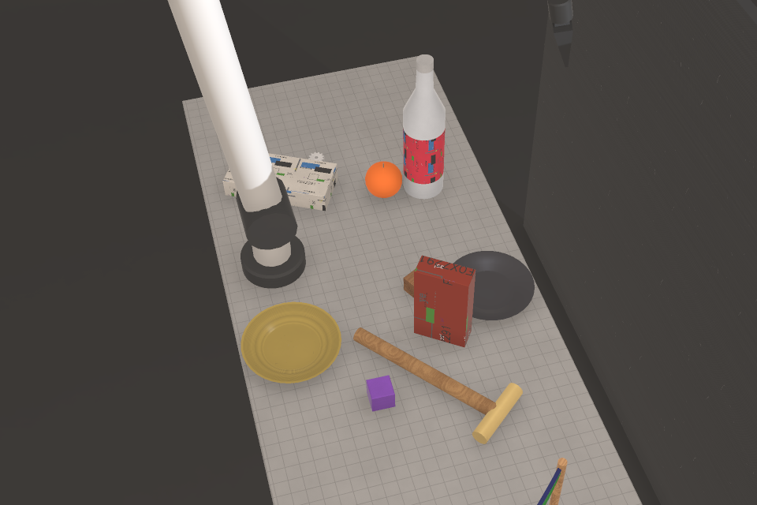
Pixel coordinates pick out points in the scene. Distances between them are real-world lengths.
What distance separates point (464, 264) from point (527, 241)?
3.089 ft

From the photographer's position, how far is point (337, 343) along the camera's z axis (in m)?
1.769

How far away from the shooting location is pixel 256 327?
1799mm

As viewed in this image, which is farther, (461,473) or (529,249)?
(529,249)

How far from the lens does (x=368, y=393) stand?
1696 millimetres

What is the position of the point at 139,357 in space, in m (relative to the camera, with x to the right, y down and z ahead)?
(-0.578, 0.253, 2.573)

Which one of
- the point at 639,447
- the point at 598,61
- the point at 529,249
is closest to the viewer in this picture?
the point at 598,61

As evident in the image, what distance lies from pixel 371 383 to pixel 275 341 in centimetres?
20.0

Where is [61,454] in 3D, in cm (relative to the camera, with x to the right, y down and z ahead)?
(-71.8, 45.7, 239.9)

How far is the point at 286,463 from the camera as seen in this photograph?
1.641 m

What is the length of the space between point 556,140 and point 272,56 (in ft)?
3.964

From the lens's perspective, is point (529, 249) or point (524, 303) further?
point (529, 249)

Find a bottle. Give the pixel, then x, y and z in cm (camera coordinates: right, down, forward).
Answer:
(423, 135), at (8.1, -20.8, 188.5)

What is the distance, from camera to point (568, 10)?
158.5cm

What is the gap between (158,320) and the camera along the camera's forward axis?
8.677ft

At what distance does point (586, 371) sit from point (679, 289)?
1.958 feet

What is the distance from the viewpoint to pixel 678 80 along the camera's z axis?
1.788 metres

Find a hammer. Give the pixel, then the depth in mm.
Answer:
(448, 385), 1701 mm

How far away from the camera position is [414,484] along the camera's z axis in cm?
161.2
